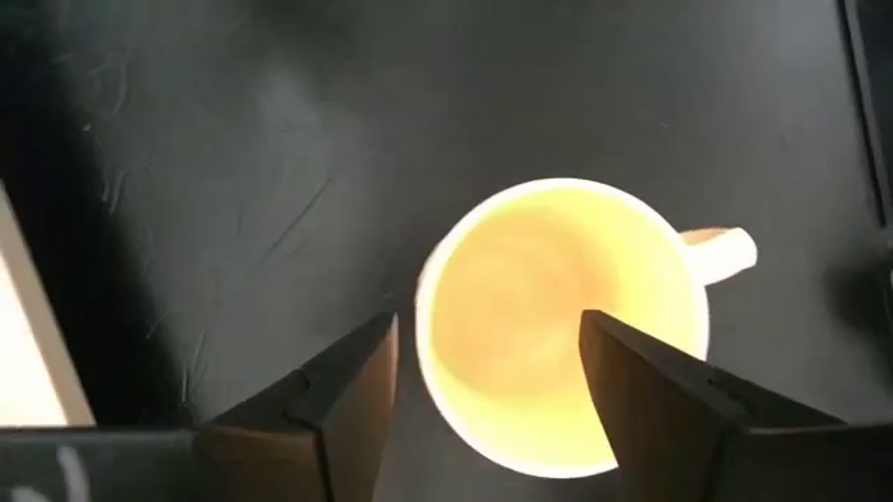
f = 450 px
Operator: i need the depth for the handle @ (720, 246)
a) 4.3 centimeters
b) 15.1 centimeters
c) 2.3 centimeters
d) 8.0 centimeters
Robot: b
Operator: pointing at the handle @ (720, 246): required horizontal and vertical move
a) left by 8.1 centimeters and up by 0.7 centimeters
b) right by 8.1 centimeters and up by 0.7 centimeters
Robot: b
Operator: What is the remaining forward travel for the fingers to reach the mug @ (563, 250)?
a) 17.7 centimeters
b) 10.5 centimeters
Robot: b
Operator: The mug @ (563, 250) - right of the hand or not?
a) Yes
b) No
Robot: a
